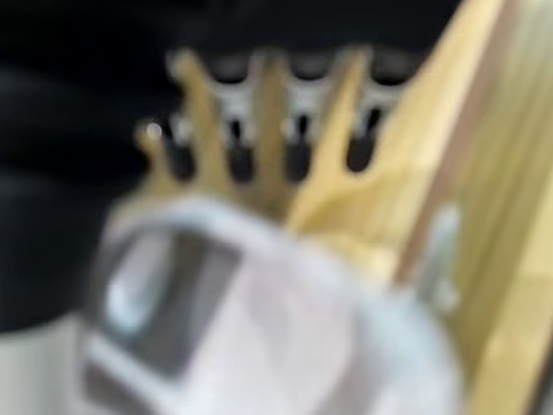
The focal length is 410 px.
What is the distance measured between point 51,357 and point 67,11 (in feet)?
0.228

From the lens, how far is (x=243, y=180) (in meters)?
0.173

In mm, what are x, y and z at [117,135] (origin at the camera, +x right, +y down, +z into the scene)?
(-25, -11, 67)

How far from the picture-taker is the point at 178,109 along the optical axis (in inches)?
2.80

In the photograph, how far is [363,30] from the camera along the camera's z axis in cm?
8.2

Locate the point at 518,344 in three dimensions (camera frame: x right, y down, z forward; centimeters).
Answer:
(14.8, 8.4, 24.5)

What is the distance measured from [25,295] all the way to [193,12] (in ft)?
0.186

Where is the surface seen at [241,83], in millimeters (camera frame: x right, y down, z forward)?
(-11, -40, 137)

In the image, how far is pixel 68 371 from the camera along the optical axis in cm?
10.0

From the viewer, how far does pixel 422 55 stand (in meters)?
0.093

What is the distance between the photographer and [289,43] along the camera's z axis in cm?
8.2

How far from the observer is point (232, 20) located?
0.073 metres

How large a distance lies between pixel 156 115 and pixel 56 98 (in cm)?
1.5

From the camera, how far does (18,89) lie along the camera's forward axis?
55 millimetres

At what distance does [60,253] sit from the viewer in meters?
0.072

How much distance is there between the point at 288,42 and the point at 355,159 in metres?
0.081

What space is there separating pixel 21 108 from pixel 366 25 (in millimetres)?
60
